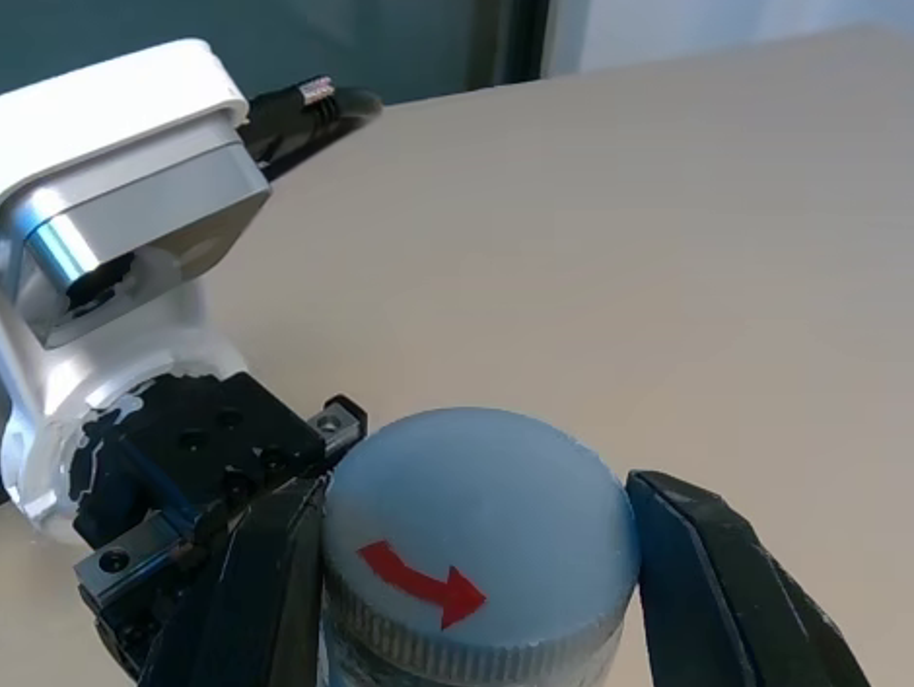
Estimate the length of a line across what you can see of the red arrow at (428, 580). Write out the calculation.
Physical span: about 1.7 cm
Edges: (381, 542), (470, 615)
Span in the image = sqrt((470 - 381)^2 + (615 - 542)^2) = 115 px
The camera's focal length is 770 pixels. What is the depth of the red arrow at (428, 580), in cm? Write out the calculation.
Depth = focal length * physical span / span in the image = 770 * 1.7 / 115 = 11.4 cm
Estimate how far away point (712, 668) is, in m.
0.09
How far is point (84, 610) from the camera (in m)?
0.33
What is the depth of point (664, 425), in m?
0.44
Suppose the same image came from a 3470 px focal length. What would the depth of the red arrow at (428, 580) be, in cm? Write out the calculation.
Depth = focal length * physical span / span in the image = 3470 * 1.7 / 115 = 51.3 cm
